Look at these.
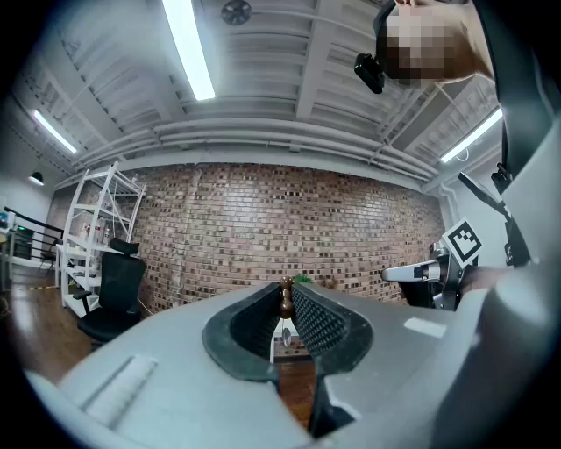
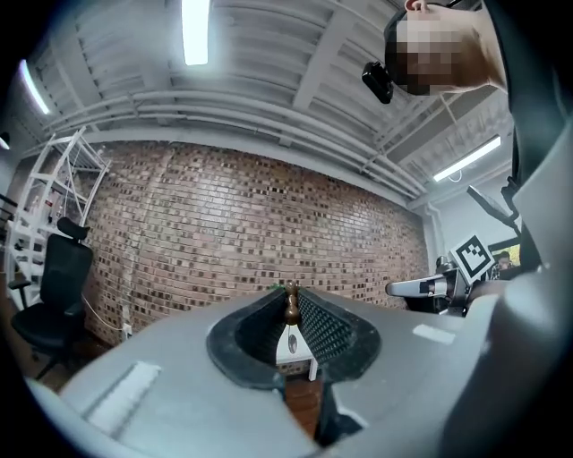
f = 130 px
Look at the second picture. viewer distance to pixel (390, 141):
140 centimeters
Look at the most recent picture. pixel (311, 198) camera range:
150 centimeters
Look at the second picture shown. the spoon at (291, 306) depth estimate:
10 centimeters
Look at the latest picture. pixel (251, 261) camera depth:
111 centimeters
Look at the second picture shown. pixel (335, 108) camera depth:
129 centimeters
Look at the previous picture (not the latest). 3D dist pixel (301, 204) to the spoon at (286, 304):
148 centimeters
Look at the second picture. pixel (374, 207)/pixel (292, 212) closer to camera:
Pixel (292, 212)
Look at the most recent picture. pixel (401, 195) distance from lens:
240 centimeters
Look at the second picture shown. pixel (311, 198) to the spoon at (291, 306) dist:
147 centimeters
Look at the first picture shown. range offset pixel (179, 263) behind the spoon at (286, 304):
109 centimeters
